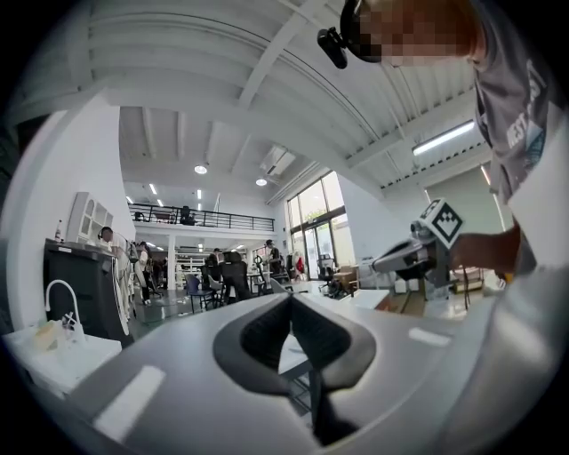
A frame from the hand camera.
[INFO] the spot at (179,195) or the spot at (331,227) in front: spot at (331,227)
[INFO] the spot at (362,230) or the spot at (380,147) in front: spot at (380,147)
[INFO] the spot at (175,214) or the spot at (399,293) in front: spot at (399,293)
[INFO] viewer distance to the spot at (402,260) (centimeters): 20
